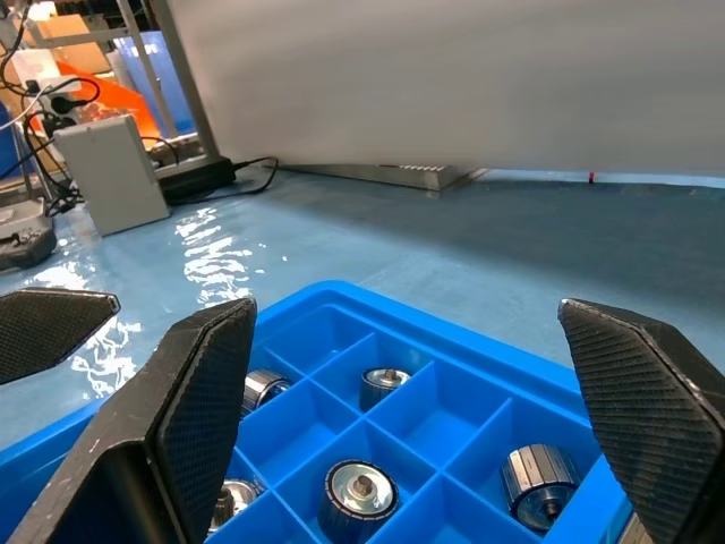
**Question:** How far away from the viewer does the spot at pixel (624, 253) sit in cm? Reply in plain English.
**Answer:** It's about 38.4cm away.

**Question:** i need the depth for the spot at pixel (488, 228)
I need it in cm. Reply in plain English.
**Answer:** I'd say 48.6cm.

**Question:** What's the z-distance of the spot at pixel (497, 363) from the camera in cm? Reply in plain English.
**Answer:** 21.5cm or so.

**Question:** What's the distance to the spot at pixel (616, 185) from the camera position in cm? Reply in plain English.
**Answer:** Depth: 52.7cm.

